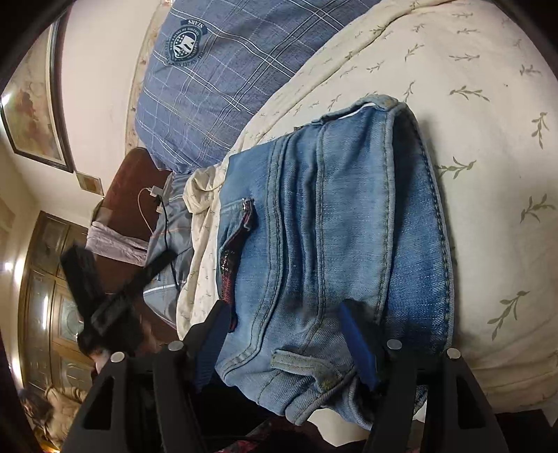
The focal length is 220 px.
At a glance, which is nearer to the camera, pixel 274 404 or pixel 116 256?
pixel 274 404

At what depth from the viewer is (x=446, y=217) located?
0.084 m

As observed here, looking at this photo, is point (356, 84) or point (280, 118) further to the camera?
point (280, 118)

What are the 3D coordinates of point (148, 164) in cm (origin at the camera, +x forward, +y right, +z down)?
(98.6, -77.2, -46.4)

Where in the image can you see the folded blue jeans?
[334,223]

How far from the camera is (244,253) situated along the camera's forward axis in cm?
16.0

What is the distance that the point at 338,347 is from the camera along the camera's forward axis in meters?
0.104

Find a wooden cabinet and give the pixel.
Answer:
(45, 296)

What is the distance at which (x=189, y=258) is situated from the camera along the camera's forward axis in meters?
0.558

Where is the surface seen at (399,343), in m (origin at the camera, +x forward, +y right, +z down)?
(0.072, 0.048, 0.040)

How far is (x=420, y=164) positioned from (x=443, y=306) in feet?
0.226

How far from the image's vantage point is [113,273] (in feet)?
2.529

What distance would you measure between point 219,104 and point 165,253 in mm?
451

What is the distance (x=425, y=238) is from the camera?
0.083m

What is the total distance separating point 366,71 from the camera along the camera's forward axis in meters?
0.158

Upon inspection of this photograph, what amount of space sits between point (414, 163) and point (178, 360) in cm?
13.6

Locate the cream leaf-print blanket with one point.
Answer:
(470,70)

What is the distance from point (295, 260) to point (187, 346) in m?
0.076

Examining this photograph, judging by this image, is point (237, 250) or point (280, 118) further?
point (280, 118)

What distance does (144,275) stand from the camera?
17.2 centimetres
